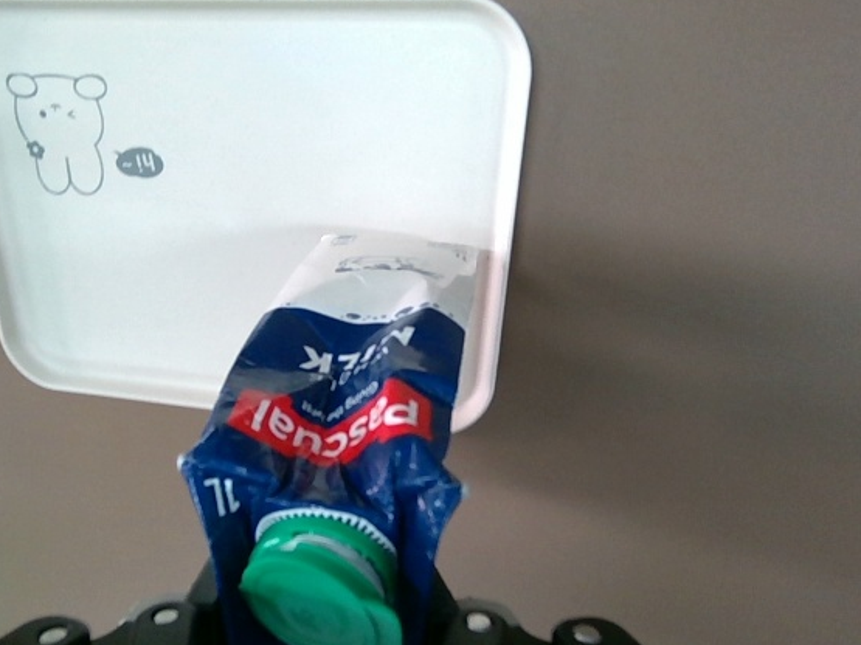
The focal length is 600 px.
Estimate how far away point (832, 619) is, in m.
0.35
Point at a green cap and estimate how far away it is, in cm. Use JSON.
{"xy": [318, 583], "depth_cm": 11.7}
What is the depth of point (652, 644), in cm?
38.1
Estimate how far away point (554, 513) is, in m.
0.36
